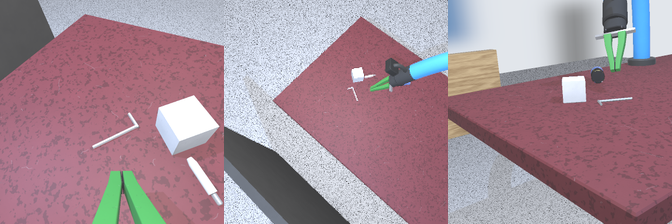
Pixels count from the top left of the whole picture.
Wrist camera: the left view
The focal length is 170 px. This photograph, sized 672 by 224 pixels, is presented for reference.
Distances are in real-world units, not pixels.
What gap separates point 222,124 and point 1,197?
282mm

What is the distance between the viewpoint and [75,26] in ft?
1.27

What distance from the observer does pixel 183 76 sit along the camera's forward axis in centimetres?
26.3

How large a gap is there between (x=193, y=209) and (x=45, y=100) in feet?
0.81

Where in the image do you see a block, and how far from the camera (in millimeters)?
[184, 124], 170 millimeters

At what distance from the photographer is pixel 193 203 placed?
0.17 meters

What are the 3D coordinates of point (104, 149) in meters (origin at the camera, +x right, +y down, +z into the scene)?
(-0.010, 0.048, 0.212)

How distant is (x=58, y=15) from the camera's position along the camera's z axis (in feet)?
5.77

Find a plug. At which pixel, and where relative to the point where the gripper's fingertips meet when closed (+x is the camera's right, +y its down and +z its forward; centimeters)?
(204,180), offset (8.6, 1.4, 2.5)

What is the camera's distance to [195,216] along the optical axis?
16.2cm

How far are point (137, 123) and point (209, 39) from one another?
1.35 metres

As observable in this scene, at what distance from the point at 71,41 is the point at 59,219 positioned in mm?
320

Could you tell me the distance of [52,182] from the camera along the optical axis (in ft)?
0.65

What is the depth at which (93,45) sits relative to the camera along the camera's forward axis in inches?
13.30

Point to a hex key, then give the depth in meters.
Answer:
(120, 133), 0.217 meters

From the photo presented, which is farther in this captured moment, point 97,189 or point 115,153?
point 115,153

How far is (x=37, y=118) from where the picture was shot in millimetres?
252

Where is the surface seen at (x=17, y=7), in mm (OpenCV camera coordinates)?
(-260, -288, 458)
